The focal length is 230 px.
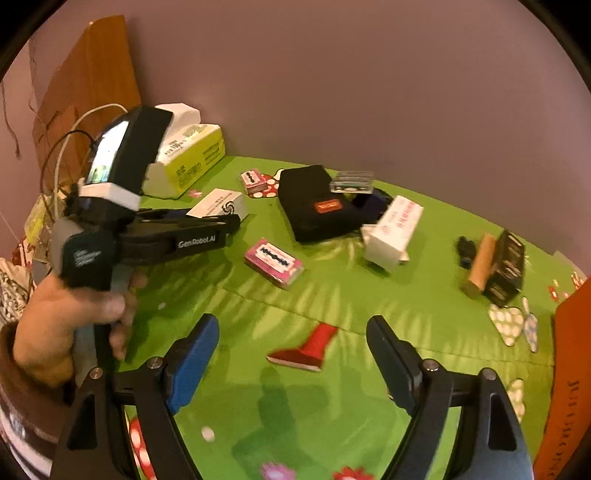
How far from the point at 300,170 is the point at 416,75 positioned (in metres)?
0.175

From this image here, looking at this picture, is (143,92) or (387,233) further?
(143,92)

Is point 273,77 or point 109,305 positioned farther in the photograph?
point 273,77

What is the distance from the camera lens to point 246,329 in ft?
0.539

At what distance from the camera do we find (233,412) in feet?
0.410

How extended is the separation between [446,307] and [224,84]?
1.203 ft

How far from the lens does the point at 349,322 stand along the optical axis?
0.164 meters

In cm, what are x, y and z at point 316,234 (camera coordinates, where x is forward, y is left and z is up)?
(19.3, -2.1, 1.5)

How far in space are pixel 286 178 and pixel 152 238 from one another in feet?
0.527

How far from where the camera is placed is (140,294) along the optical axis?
186 millimetres

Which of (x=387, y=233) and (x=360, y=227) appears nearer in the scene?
(x=387, y=233)

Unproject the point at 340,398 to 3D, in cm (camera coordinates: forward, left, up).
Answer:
(12.8, -3.4, -9.8)

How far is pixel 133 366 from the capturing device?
14.1 cm

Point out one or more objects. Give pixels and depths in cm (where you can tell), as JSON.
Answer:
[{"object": "black box", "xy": [508, 266]}, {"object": "wooden brush", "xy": [480, 266], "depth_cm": 16.7}, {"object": "orange box", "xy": [568, 388]}, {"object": "black pouch", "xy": [317, 203], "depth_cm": 19.8}, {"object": "clear cartridge pack", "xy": [350, 183]}, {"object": "white-and-pink box", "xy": [390, 233], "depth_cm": 17.0}]

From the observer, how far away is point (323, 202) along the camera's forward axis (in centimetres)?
19.9

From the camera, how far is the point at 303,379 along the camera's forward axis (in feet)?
0.458

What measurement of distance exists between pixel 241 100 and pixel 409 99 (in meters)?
0.214

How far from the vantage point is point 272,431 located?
0.382 feet
